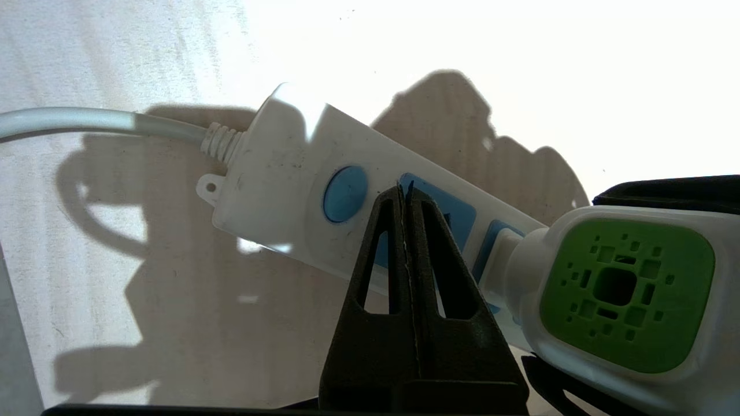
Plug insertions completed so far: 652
### I'd like to know which is nearer the camera: the point at (x=274, y=140) or the point at (x=569, y=40).
The point at (x=274, y=140)

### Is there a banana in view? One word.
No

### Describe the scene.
A white power strip with blue details lies on a pale surface, with its cable running off to the left. A black gripper reaches over it, and a white device with a green face sits at the right. Strong light casts dark shadows across the surface.

### distance from camera to the white power strip at (x=277, y=173)? A rough figure will do.
136 millimeters

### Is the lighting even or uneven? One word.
Uneven

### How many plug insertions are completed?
So far, 652 plug insertions have been completed.

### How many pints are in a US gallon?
Eight pints

